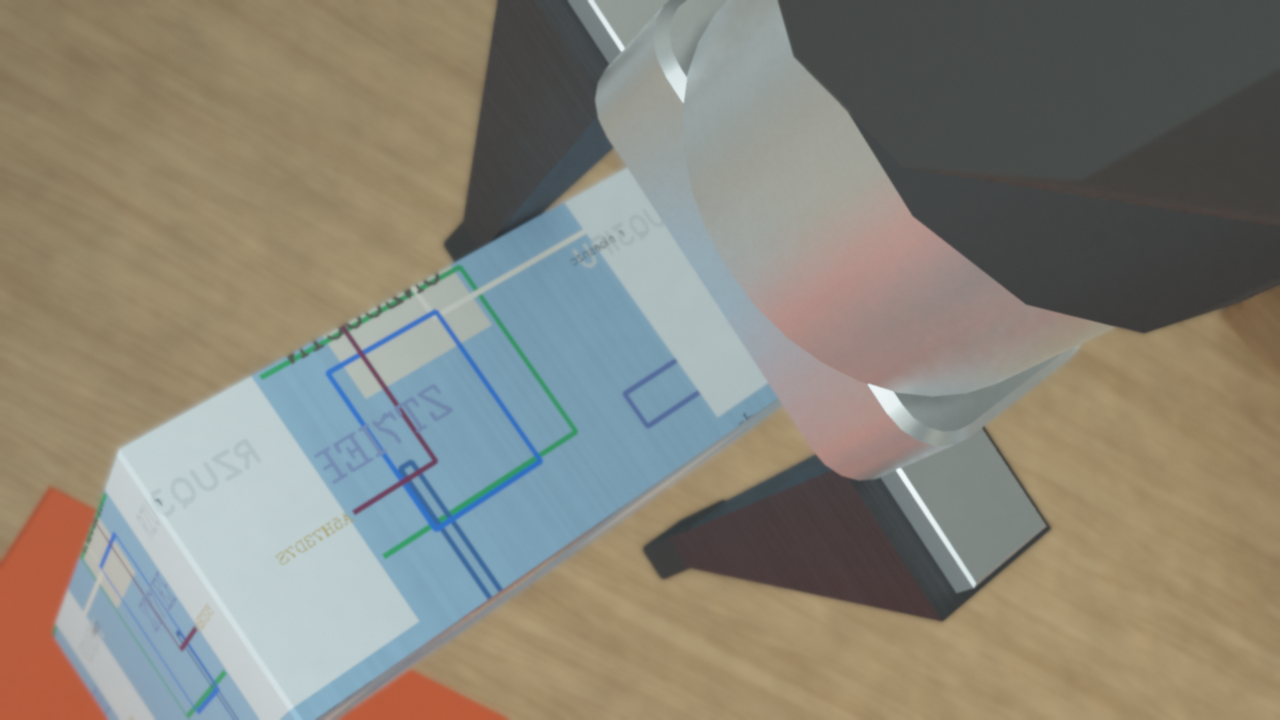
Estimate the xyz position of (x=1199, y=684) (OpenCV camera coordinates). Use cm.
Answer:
(69.1, 40.1, 210.1)

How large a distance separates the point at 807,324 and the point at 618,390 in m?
0.112

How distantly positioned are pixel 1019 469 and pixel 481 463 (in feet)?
6.230

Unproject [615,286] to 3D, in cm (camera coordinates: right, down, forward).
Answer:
(-0.5, -1.6, 36.0)

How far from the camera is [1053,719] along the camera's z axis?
1.965 m

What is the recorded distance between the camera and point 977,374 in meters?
0.246

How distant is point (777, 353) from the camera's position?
27.2 cm

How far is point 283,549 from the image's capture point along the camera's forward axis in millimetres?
312

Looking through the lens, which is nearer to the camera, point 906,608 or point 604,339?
point 906,608

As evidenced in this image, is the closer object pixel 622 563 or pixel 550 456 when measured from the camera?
pixel 550 456

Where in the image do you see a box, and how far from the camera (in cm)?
(406, 472), 32.7 cm

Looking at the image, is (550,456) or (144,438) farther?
(550,456)

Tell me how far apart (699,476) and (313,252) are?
49.4cm

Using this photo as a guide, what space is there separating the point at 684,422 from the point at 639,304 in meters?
0.027

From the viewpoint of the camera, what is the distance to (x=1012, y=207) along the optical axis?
19.8 cm

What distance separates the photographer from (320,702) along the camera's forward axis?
30.5cm

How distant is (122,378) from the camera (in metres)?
1.661

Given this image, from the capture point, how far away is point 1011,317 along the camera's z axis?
0.736ft
